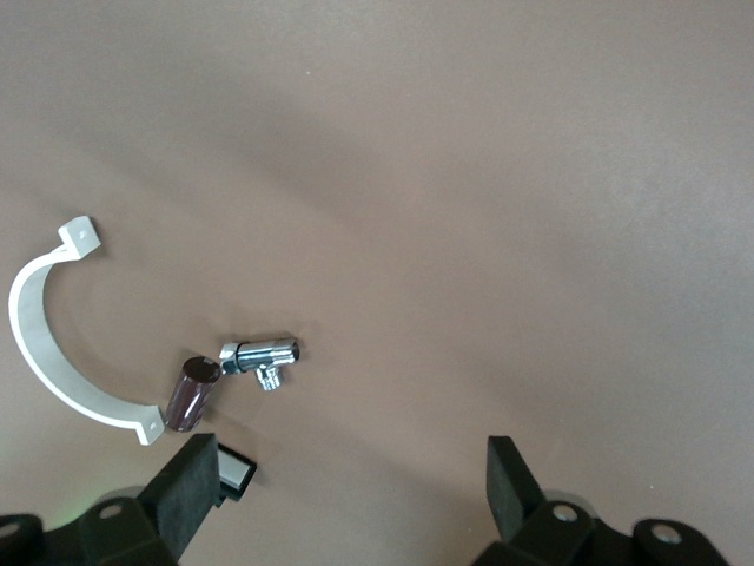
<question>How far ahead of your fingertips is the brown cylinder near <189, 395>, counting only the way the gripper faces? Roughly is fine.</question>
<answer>0.19 meters</answer>
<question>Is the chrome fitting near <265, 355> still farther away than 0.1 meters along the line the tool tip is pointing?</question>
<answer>Yes</answer>
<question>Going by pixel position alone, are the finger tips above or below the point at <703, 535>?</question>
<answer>Above</answer>
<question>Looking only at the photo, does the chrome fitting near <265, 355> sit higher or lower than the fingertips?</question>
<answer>Higher</answer>
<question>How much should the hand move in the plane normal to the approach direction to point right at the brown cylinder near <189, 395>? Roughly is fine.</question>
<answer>0.14 meters left, then 0.04 meters down</answer>
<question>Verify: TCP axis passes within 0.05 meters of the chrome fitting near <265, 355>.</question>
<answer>No</answer>
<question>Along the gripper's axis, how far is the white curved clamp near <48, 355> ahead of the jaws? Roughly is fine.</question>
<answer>0.23 meters</answer>
